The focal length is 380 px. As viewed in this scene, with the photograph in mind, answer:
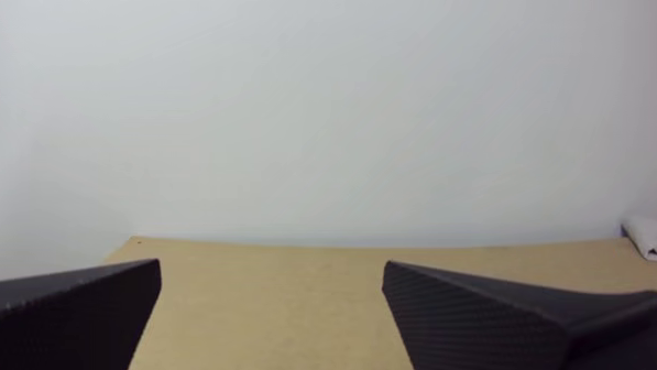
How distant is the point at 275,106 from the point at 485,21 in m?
0.378

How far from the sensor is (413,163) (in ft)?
1.919

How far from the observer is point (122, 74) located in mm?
499

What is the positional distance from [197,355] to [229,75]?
387 millimetres

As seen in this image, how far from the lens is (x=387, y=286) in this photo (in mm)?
110

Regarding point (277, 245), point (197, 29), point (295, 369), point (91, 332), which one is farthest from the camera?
point (277, 245)

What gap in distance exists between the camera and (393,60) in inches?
21.63

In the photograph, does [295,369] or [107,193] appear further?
[107,193]

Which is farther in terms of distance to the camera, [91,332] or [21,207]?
[21,207]

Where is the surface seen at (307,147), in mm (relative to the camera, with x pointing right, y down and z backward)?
(-30, -56, -559)

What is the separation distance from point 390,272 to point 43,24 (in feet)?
2.173

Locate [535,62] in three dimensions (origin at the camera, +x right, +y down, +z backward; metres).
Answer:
(0.375, -0.209, -0.579)

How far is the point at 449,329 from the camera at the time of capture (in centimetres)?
7.7

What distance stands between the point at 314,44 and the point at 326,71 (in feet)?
0.141

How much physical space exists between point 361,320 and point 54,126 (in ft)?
1.791

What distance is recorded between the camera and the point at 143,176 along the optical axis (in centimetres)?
53.5

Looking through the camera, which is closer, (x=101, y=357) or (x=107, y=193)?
(x=101, y=357)

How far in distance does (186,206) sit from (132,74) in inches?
8.72

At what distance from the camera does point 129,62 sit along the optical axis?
497 millimetres

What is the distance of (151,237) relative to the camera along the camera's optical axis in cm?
55.4

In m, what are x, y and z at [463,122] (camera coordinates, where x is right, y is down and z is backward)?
(0.221, -0.097, -0.583)

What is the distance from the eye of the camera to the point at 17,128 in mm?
486

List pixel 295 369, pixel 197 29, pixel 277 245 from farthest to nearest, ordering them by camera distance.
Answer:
pixel 277 245
pixel 197 29
pixel 295 369
